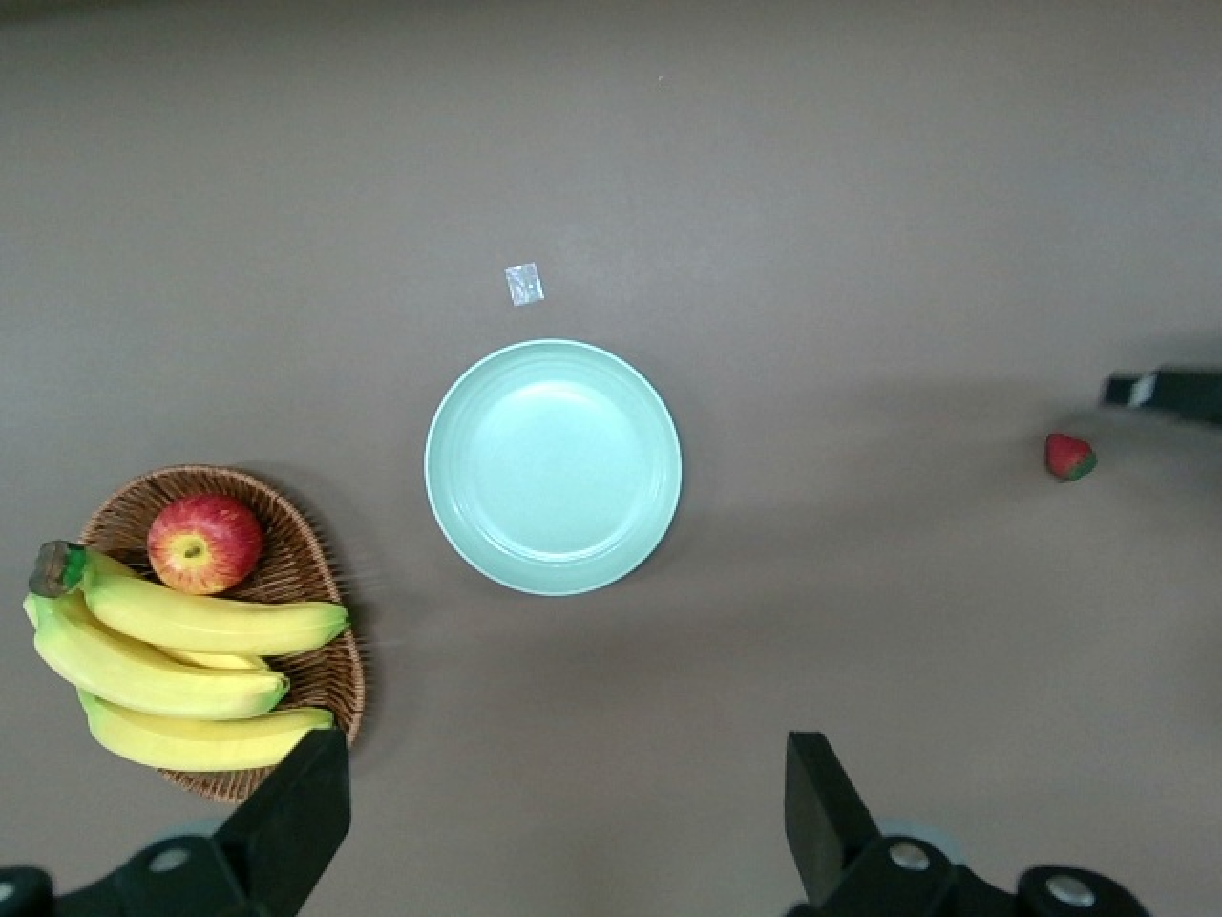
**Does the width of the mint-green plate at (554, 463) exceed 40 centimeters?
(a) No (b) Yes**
(a) No

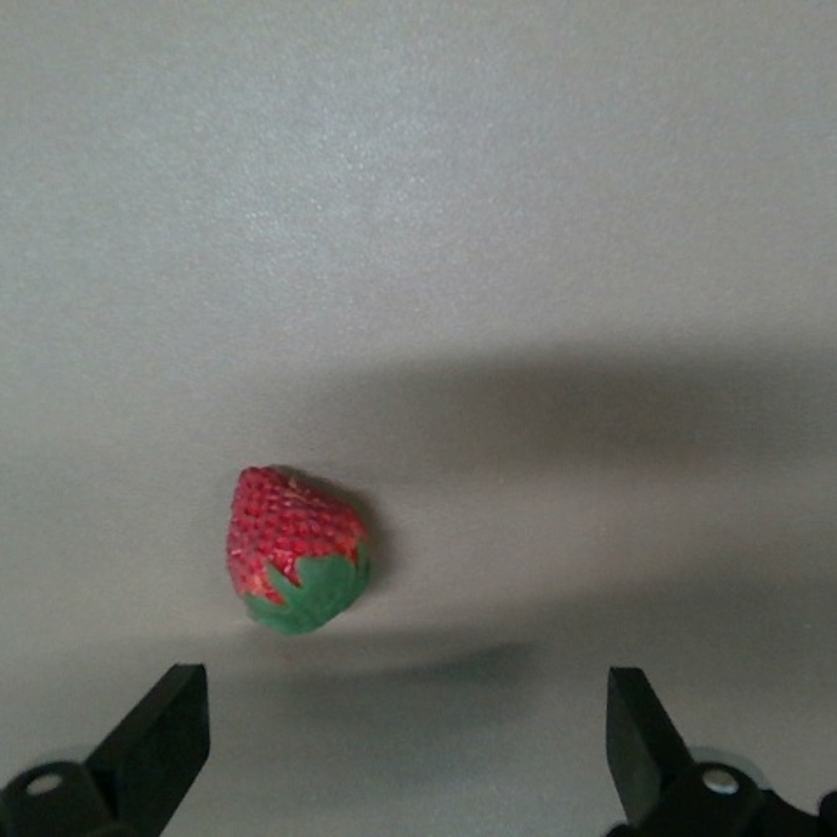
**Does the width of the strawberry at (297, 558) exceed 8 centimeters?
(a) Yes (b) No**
(b) No

